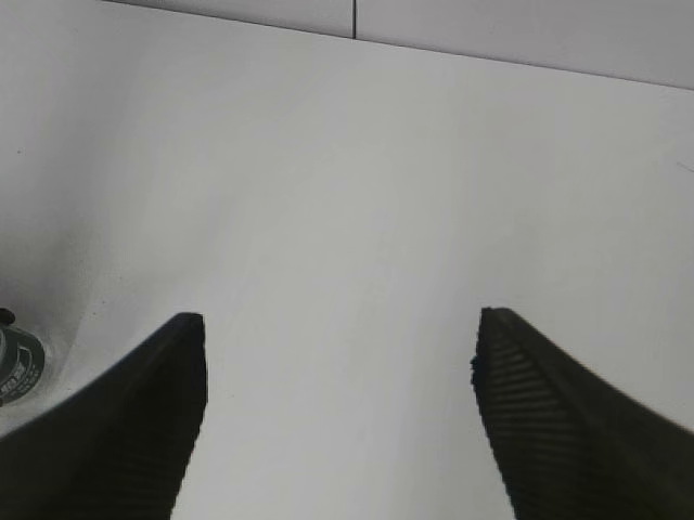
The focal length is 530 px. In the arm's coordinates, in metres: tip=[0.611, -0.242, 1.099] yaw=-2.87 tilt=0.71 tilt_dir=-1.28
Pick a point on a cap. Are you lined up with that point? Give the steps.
Cap: at (12, 366)
Where the gripper would land if lowered straight down: (343, 384)
Offset right in the picture: about -0.231 m
Offset up in the picture: about 0.013 m
Picture right, in the arm's axes = (cos(yaw), sin(yaw)) = (cos(-2.87), sin(-2.87)) = (-0.963, -0.268)
Picture up, in the arm's axes = (-sin(yaw), cos(yaw)) = (0.268, -0.963)
Move = offset right * picture right + offset up * picture up = -0.231 * (-0.963, -0.268) + 0.013 * (0.268, -0.963) = (0.226, 0.049) m
New position = tip + move = (0.611, -0.242) + (0.226, 0.049) = (0.837, -0.193) m
Length of the move = sqrt(0.226^2 + 0.049^2) = 0.231 m
Lined up (within 0.02 m)? 0.231 >= 0.02, so no
